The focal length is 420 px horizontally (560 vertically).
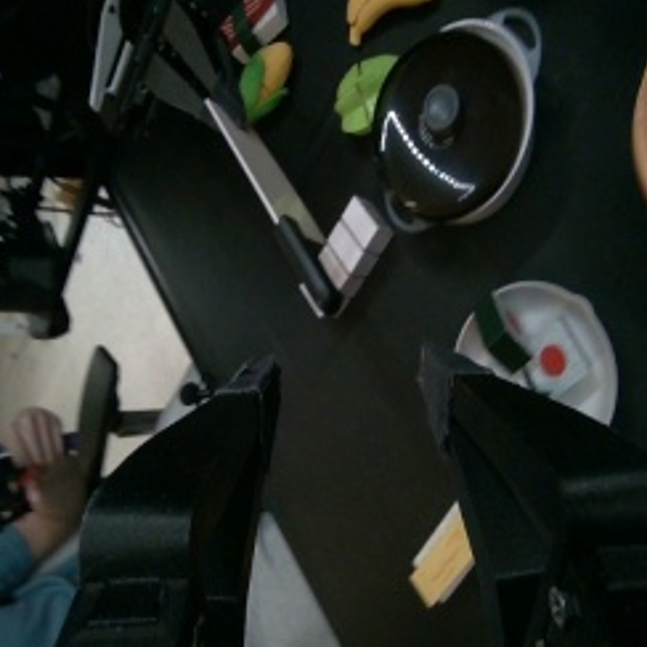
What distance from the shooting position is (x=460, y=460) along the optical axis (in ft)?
0.390

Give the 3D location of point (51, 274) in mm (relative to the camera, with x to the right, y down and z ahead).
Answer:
(-557, -75, 855)

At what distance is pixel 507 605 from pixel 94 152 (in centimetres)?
81.0

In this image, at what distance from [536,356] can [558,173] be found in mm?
116

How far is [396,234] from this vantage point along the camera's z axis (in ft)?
1.378

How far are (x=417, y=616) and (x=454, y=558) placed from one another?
8.3cm

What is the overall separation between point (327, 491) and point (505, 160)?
12.30 inches

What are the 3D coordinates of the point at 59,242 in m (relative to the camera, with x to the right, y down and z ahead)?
(-0.536, -0.123, 0.846)

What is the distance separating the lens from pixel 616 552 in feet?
0.231

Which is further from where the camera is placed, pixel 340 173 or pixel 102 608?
pixel 340 173

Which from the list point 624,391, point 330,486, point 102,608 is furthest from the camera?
point 330,486

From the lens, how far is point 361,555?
0.442 metres

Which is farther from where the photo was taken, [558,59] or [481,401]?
[558,59]

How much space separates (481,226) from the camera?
37.4 cm

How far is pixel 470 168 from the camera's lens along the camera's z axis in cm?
31.5

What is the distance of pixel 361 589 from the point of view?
17.40 inches

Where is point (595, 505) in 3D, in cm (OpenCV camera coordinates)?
(4.7, 2.3, 7.0)

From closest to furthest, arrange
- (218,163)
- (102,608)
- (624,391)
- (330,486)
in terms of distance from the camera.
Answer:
(102,608) → (624,391) → (330,486) → (218,163)

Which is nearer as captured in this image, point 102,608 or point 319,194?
point 102,608

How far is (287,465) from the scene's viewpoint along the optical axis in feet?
1.643

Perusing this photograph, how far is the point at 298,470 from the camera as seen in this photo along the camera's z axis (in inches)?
19.38

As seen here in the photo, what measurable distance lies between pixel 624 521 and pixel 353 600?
42.6 centimetres

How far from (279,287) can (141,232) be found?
0.984 feet
